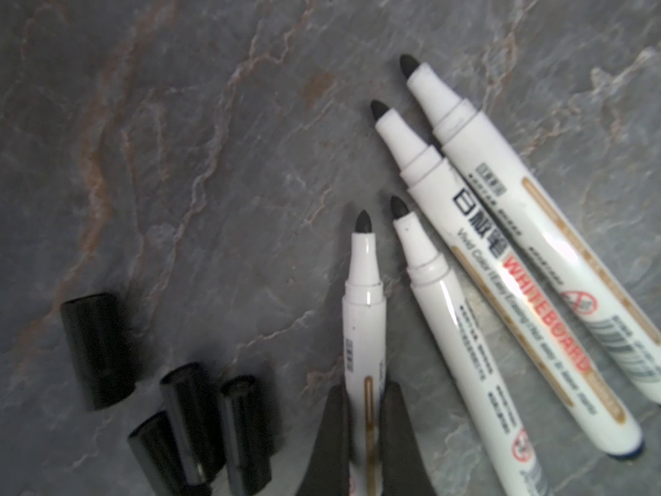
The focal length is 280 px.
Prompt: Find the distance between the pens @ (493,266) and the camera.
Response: About 7.4 centimetres from the camera.

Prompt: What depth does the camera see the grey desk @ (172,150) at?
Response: The camera is 9.6 centimetres from the grey desk @ (172,150).

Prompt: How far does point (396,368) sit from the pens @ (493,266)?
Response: About 4.6 centimetres.

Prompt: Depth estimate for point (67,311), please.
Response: Point (67,311) sits about 10.0 centimetres away.

